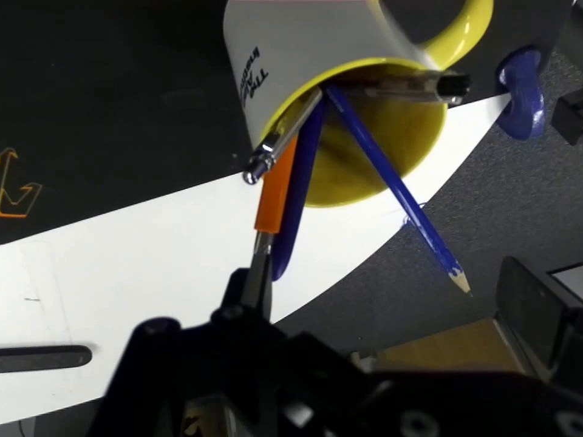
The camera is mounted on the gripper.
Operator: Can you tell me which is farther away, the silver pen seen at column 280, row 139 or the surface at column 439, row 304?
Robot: The surface at column 439, row 304 is more distant.
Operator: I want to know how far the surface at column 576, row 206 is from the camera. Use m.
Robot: Somewhere near 2.218 metres.
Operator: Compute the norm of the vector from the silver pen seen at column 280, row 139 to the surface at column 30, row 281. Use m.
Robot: Approximately 0.312 metres.
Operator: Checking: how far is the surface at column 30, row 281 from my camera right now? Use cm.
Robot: I'd say 35.9 centimetres.
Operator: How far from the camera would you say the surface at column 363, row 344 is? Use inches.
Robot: I'd say 128.2 inches.
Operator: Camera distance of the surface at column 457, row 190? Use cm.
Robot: The depth is 180.3 centimetres.
